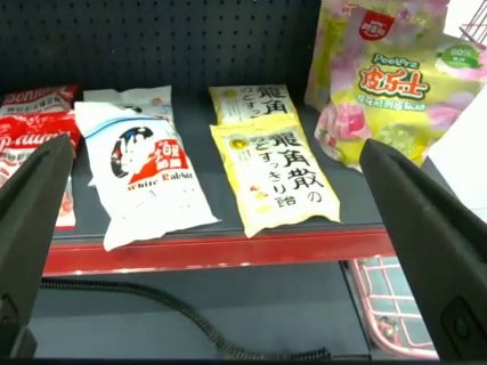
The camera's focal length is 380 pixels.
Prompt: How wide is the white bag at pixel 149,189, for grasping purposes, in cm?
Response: 9.9

